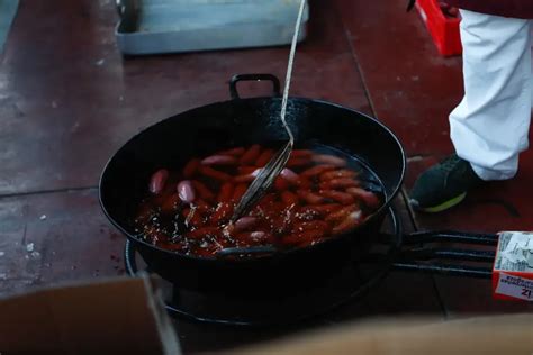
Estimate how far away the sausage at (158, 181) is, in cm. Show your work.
Edges: (163, 168), (152, 193)
Real size ≈ 5.9 cm
Size in the image = √((163 − 152)² + (193 − 168)²) = 27 px
Focal length ≈ 1340 px
Depth = focal length × real size / size in the image = 1340 × 5.9 / 27 = 292.8 cm
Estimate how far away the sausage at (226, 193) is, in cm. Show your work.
Edges: (228, 182), (222, 201)
Real size ≈ 4.4 cm
Size in the image = √((228 − 222)² + (201 − 182)²) = 20 px
Depth = focal length × real size / size in the image = 1340 × 4.4 / 20 = 294.8 cm
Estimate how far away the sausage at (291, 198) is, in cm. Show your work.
Edges: (281, 198), (298, 198)
Real size ≈ 3.6 cm
Size in the image = 298 − 281 = 17 px
Depth = focal length × real size / size in the image = 1340 × 3.6 / 17 = 283.8 cm
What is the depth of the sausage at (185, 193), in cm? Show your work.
Edges: (185, 179), (185, 203)
Real size ≈ 5.0 cm
Size in the image = 203 − 179 = 24 px
Depth = focal length × real size / size in the image = 1340 × 5.0 / 24 = 279.2 cm
